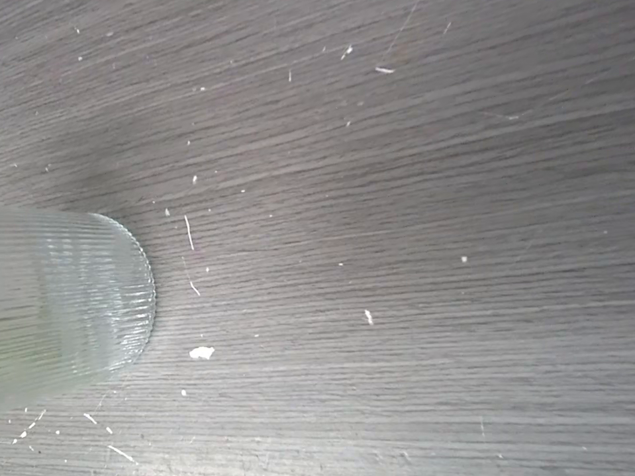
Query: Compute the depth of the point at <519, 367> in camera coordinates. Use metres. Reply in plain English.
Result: In camera coordinates, the point at <519, 367> has a depth of 0.19 metres.
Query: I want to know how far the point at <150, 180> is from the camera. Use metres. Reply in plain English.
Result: Measured from the camera, the point at <150, 180> is 0.22 metres away.
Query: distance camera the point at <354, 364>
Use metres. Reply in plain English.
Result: The point at <354, 364> lies at roughly 0.20 metres from the camera.
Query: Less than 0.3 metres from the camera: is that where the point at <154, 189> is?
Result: yes
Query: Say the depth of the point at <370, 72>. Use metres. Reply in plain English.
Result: Seen from the camera, the point at <370, 72> lies at a depth of 0.21 metres.
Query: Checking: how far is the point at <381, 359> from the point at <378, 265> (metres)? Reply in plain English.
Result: The distance from the point at <381, 359> to the point at <378, 265> is 0.04 metres.
